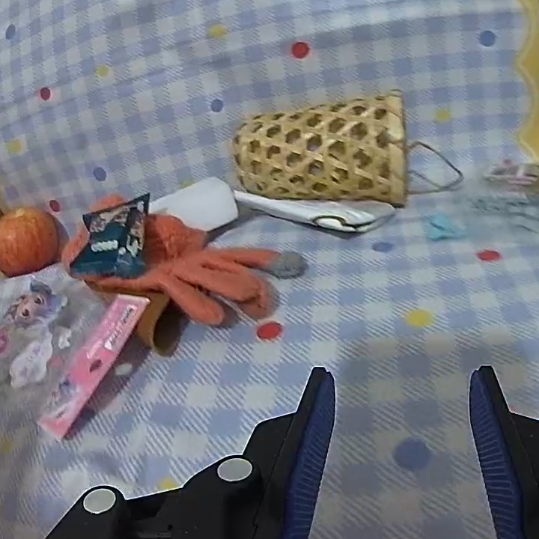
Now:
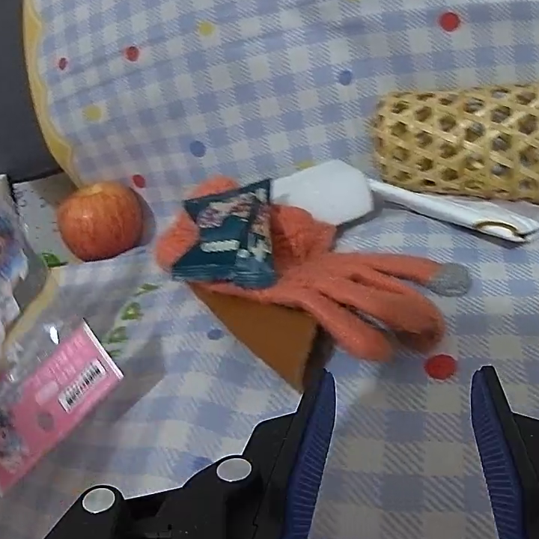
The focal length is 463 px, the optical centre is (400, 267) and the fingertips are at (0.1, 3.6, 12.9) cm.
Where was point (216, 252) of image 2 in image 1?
[101, 251]
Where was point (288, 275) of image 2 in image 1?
[158, 267]
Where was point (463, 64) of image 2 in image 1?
[314, 85]
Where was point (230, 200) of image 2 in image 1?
[115, 210]
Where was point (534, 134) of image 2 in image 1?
[364, 139]
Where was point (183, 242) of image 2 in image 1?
[79, 246]
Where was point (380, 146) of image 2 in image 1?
[239, 161]
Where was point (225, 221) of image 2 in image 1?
[108, 226]
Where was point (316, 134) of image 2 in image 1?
[194, 155]
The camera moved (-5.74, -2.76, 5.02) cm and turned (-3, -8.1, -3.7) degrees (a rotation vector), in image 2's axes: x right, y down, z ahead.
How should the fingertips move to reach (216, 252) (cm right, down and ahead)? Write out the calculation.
In image 1: (101, 251)
Lens distortion: too large to triangulate
Estimated depth: about 22.4 cm
Right of the camera: about -9.4 cm
Down from the camera: about -0.8 cm
Offset = (right, down, depth) - fingertips = (-9.4, -0.8, 22.4) - (0.1, 3.6, 12.9) = (-9.5, -4.4, 9.5) cm
Between the fingers? no
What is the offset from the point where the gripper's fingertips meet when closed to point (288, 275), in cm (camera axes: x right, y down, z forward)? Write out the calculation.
In image 1: (158, 267)
Lens distortion: too large to triangulate
Estimated depth: about 23.2 cm
Right of the camera = (x - centre x) * depth / focal length = (288 - 400) * 23.2 / 463 = -5.6 cm
Down from the camera = (y - centre y) * depth / focal length = (275 - 267) * 23.2 / 463 = 0.4 cm
Offset = (right, down, depth) - fingertips = (-5.6, 0.4, 23.2) - (0.1, 3.6, 12.9) = (-5.7, -3.2, 10.3) cm
Between the fingers? no
